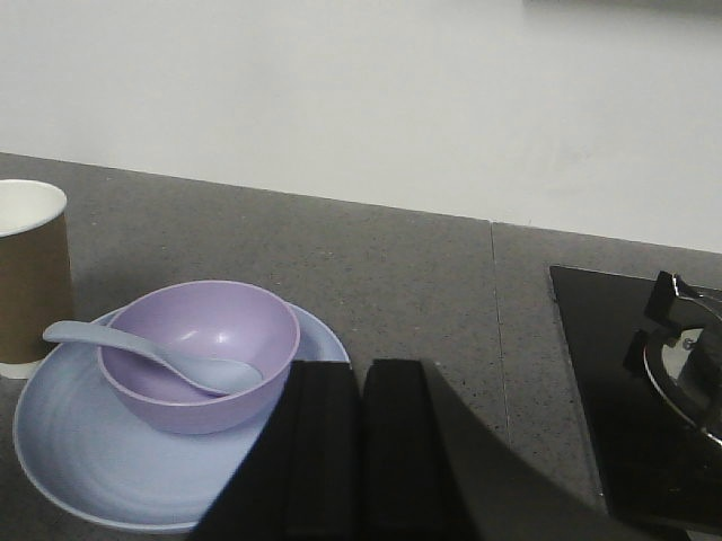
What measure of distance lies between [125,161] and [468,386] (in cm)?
57.2

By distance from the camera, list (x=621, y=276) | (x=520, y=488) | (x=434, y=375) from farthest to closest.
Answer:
(x=621, y=276)
(x=434, y=375)
(x=520, y=488)

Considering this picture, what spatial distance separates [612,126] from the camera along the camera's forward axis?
0.645m

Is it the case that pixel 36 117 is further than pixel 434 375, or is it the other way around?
pixel 36 117

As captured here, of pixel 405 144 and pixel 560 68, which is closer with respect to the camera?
pixel 560 68

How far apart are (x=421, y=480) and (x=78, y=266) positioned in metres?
0.563

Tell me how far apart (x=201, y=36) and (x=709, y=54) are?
0.569m

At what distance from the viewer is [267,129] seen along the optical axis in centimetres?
71.6

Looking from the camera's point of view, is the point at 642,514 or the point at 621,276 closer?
the point at 642,514

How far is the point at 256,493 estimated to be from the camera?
74 millimetres

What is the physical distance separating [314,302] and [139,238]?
226mm

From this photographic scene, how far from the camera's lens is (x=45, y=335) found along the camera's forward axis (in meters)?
0.357

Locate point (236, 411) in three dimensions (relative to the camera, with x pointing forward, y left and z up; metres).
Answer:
(0.351, 0.077, -0.100)

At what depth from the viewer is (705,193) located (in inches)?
26.09

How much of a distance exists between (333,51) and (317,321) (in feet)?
1.165

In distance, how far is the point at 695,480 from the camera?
38.2 centimetres

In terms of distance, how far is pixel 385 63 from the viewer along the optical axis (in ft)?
2.145

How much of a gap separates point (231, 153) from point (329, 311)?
320 millimetres

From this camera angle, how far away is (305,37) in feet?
2.151

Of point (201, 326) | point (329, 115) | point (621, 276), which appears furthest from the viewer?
point (329, 115)

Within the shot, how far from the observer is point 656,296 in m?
0.516

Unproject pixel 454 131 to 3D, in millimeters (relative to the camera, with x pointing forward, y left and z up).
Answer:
(678, -115, 148)

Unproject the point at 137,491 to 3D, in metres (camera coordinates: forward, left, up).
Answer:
(0.342, 0.135, -0.146)
